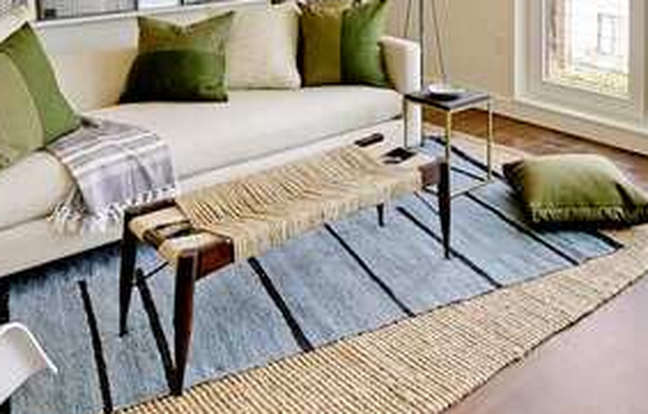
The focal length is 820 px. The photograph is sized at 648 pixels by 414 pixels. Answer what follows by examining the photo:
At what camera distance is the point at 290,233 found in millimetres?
2823

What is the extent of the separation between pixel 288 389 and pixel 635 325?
1.21 m

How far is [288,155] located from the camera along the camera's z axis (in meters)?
4.07

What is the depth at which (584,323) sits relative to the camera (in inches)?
112

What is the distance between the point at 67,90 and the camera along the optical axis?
13.3ft

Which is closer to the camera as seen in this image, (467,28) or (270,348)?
(270,348)

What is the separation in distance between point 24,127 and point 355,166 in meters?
1.28

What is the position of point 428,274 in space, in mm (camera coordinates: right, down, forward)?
(419, 262, 3273)

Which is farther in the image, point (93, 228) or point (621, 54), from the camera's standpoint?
point (621, 54)

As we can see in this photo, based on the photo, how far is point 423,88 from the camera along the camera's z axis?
4659 millimetres

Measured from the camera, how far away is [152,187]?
3.50 metres

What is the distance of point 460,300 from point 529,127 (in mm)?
2536

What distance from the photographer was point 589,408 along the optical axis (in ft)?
7.85

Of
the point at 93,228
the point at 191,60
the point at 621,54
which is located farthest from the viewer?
the point at 621,54

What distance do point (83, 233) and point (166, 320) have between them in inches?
22.3

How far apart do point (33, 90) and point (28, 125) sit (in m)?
0.20

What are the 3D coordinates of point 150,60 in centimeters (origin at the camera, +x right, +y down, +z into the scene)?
(-84, -73, 413)

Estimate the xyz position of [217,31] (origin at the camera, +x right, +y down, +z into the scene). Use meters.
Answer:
(-0.54, -0.91, 4.27)

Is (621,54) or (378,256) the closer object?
(378,256)

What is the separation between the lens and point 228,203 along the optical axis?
3024 mm

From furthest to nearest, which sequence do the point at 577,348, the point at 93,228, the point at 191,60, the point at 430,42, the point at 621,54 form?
the point at 430,42 > the point at 621,54 > the point at 191,60 > the point at 93,228 > the point at 577,348

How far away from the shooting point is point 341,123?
426 centimetres

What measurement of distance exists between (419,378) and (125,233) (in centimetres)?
110
